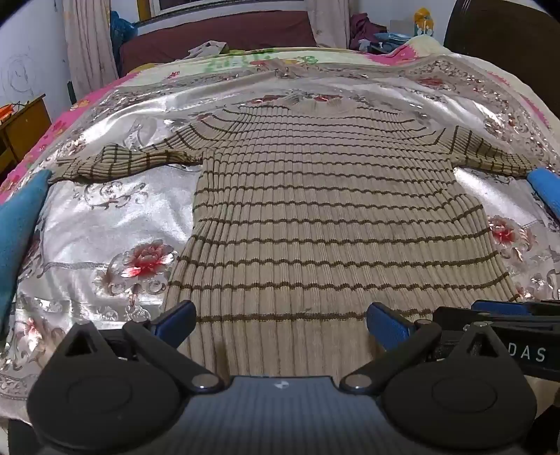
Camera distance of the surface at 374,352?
16.1 cm
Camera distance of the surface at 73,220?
26.2 cm
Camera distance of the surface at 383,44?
122.7 cm
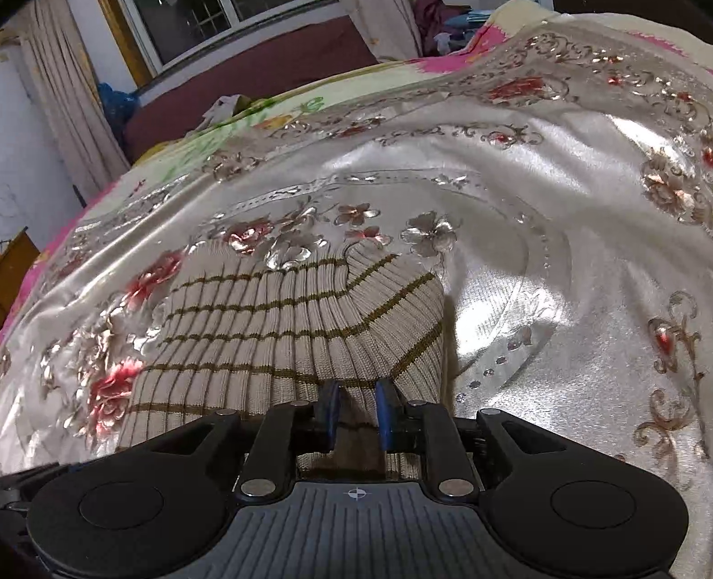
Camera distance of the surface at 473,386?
15.7 cm
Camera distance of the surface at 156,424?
13.0 cm
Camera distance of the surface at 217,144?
78.6 cm
